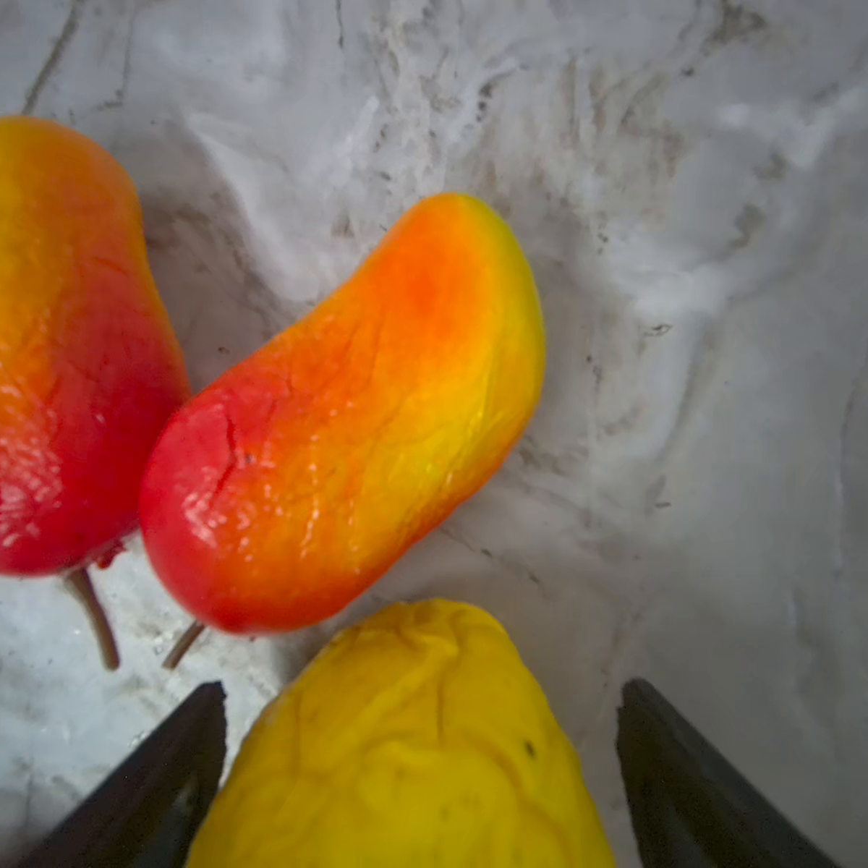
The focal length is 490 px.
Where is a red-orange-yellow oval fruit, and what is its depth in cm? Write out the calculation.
Pixel: (335, 444)
Opposite edges: (169, 589), (531, 275)
Apparent size = √((531 − 169)² + (589 − 275)²) = 479 px
Physical size ≈ 7.6 cm
Depth = focal length × physical size ÷ apparent size = 490 × 7.6 ÷ 479 = 7.8 cm
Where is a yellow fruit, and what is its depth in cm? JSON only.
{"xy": [407, 761], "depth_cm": 6.2}
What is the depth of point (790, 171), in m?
0.11
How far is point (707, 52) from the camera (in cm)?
11.4
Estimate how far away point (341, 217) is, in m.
0.12
